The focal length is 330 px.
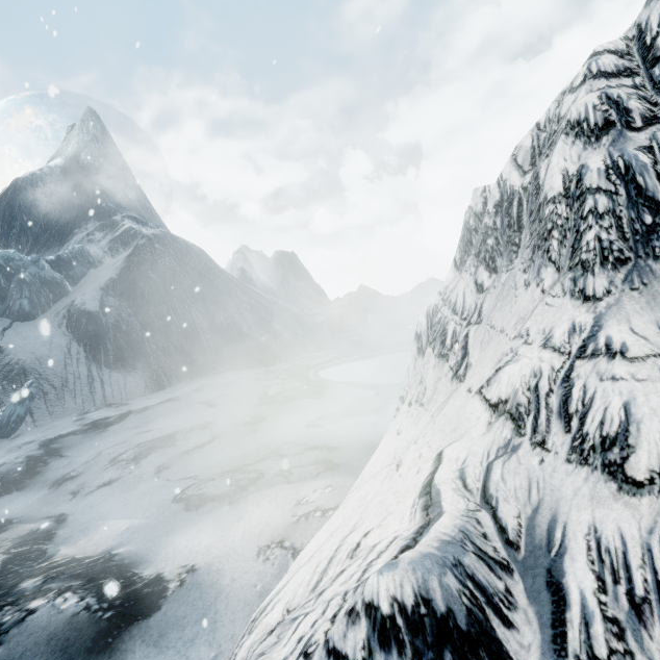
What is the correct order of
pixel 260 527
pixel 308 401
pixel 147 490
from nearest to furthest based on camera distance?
pixel 260 527 → pixel 147 490 → pixel 308 401

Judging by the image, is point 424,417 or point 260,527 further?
point 260,527

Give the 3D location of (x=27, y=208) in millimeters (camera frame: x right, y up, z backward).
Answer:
(-30636, 12265, -33764)

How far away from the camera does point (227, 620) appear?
2909 millimetres

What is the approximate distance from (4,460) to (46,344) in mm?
10309

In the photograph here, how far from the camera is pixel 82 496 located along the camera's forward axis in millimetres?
6355

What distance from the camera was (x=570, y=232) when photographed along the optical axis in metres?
2.22

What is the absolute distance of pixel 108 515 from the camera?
215 inches

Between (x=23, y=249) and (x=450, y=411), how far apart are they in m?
42.4

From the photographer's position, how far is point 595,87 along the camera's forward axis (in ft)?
8.51

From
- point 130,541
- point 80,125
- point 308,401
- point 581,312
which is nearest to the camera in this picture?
point 581,312

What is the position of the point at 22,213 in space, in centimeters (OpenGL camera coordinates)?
(-3070, 1156, -3326)

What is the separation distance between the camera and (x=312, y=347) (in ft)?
78.5

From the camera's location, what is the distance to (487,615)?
4.27 feet

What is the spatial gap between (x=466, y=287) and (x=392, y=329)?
2134 cm

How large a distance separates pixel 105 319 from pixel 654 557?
73.5 ft

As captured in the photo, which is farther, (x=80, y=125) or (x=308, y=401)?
(x=80, y=125)

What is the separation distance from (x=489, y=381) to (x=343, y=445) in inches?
184

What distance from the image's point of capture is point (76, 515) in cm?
562

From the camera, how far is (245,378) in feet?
48.0

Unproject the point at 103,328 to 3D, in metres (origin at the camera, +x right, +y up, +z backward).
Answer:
(-12.46, 0.07, -18.33)

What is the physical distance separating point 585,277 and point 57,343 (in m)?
21.8

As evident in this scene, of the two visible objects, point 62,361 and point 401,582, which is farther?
point 62,361
